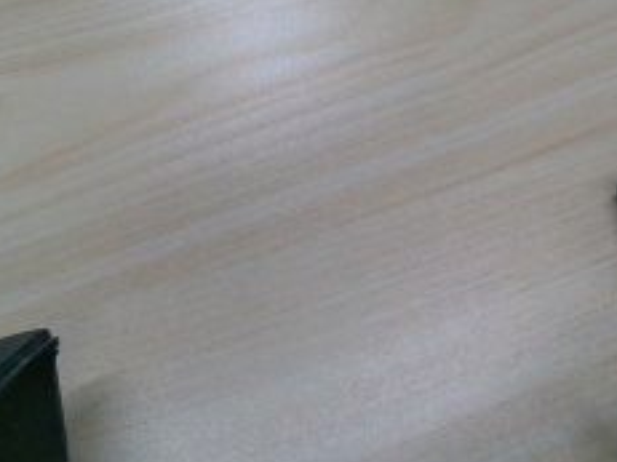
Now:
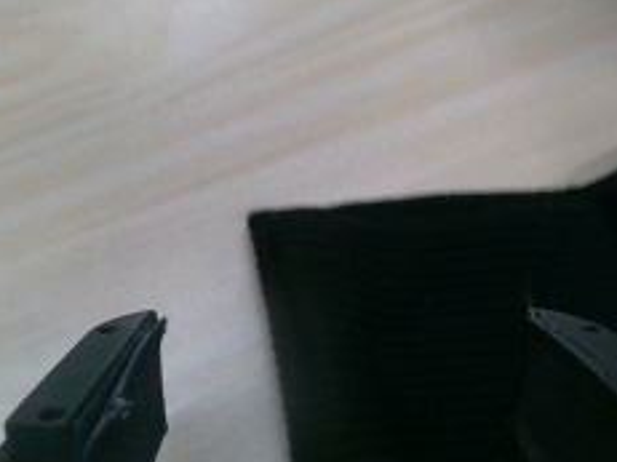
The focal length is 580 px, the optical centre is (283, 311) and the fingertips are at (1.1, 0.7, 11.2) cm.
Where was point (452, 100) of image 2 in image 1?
out of view
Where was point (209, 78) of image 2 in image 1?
[531, 42]
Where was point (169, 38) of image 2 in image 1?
[475, 6]
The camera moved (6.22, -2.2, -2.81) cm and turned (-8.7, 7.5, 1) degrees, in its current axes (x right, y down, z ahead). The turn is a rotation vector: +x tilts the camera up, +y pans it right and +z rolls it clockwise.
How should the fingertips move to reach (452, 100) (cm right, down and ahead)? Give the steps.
Same point in image 1: out of view, so can't triangulate
Depth by eye: about 17.3 cm
Right of the camera = (x - centre x) * depth / focal length = (452 - 283) * 17.3 / 580 = 5.0 cm
Down from the camera = (y - centre y) * depth / focal length = (100 - 311) * 17.3 / 580 = -6.3 cm
From the fingertips = (right, down, depth) - fingertips = (5.0, -6.3, 17.3) - (1.1, 0.7, 11.2) = (3.9, -7.0, 6.1) cm
Between the fingers? no
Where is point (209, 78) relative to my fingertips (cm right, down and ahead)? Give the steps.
Same point in image 1: (531, 42)
Lens distortion: small
With the camera's turn undone = (531, 42) rotated by (8.7, -7.5, -1) degrees = (457, -62)
Parallax in x = 457 - 209 = 248 px
Pixels from centre = 457 - 283 = 174 px
Depth = (focal length * move right - pixels from centre * move ahead) / parallax = (580 * 6.22 - 174 * (-2.81)) / 248 = (3607.6 - (-488.94)) / 248 = 4096.54 / 248 = 16.5 cm
Right of the camera = (x - centre x) * depth / focal length = (209 - 283) * 16.5 / 580 = -2.1 cm
Down from the camera = (y - centre y) * depth / focal length = (78 - 311) * 16.5 / 580 = -6.6 cm
From the fingertips = (right, down, depth) - fingertips = (-2.1, -6.6, 16.5) - (1.1, 0.7, 11.2) = (-3.2, -7.3, 5.3) cm
Between the fingers? no
